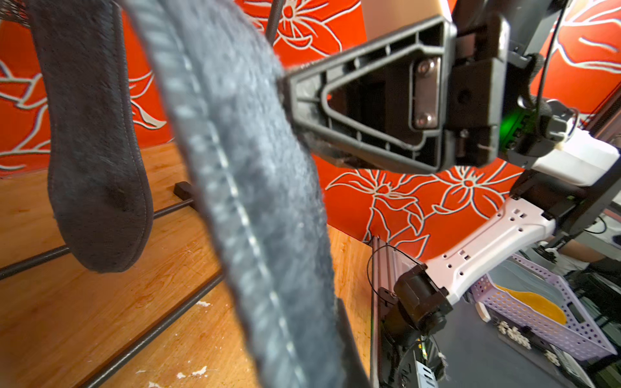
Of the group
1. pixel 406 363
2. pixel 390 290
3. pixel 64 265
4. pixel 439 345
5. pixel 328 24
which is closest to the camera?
pixel 64 265

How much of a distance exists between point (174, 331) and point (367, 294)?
37.5 cm

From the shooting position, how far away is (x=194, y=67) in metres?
0.046

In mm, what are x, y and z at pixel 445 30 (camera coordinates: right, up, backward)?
(58, 65, -97)

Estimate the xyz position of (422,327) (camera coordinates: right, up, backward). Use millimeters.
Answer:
(184, -224, -370)

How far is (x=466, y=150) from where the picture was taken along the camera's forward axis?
116 mm

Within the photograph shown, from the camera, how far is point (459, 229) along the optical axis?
2.128ft

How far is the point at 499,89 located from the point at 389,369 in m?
0.432

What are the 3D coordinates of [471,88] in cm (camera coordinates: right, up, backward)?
(7.4, 4.4, -10.3)

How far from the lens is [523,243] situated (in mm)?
346

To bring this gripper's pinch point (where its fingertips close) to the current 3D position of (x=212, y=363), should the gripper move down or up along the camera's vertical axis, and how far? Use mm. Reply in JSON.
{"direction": "down", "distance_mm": 167}

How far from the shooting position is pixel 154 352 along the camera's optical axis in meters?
0.273

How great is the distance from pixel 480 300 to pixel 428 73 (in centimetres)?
73.8

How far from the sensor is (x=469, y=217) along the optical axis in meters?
0.630

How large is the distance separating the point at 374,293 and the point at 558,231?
1.109 ft

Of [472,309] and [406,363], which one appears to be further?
[472,309]

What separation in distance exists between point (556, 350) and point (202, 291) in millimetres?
870

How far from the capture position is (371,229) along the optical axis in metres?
0.720

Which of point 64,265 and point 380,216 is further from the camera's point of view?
point 380,216

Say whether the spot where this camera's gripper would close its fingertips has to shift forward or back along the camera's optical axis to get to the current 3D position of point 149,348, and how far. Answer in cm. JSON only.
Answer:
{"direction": "forward", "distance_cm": 18.0}

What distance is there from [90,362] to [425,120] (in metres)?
0.399

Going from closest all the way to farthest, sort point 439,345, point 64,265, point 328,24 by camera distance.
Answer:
point 64,265, point 439,345, point 328,24

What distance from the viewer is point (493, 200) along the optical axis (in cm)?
59.9

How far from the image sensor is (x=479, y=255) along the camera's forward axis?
36.1 cm

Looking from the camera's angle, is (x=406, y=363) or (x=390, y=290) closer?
(x=406, y=363)

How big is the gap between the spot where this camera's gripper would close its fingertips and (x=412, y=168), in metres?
0.076

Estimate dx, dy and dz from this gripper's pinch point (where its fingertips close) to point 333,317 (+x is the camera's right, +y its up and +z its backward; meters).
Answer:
(0.007, 0.008, 0.019)
